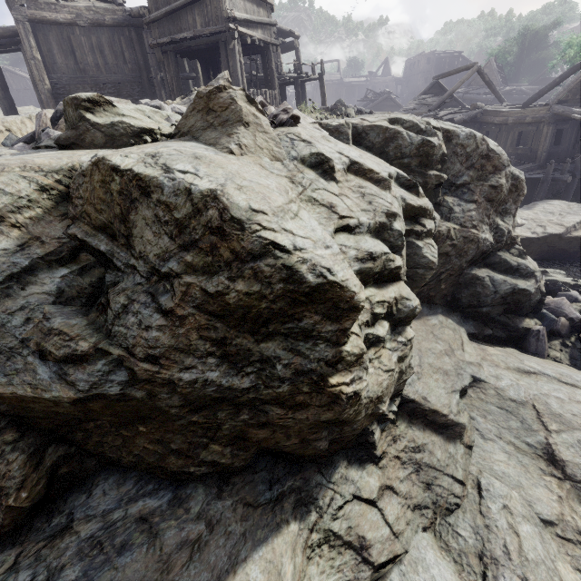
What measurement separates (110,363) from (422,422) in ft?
16.4

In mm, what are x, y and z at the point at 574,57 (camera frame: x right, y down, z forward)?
(25360, -20816, 25969)

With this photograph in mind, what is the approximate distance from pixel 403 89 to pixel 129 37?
181ft

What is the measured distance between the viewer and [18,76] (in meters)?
48.4

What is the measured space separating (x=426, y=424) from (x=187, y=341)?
462 cm

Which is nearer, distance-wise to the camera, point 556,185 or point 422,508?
point 422,508

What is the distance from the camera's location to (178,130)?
3.85m

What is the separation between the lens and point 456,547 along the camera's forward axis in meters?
4.16

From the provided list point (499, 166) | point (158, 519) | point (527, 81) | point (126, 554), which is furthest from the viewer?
point (527, 81)

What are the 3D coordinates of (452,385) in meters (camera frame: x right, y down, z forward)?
(3.17, 1.86, 5.69)

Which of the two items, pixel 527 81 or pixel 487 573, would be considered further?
pixel 527 81

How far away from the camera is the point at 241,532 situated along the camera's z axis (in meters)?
3.38

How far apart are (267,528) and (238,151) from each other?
14.8 feet

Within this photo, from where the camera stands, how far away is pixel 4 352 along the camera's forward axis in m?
2.49

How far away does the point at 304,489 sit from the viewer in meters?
3.99

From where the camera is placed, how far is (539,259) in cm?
1375

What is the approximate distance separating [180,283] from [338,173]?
277 cm

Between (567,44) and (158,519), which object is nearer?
(158,519)

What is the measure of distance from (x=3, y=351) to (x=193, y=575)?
2.84m

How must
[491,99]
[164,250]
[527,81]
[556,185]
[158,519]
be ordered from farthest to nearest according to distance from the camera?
1. [527,81]
2. [491,99]
3. [556,185]
4. [158,519]
5. [164,250]

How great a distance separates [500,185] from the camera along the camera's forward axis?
283 inches

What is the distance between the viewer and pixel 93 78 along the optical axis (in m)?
15.8

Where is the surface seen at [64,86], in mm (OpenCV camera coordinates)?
(-11939, -10743, 15312)
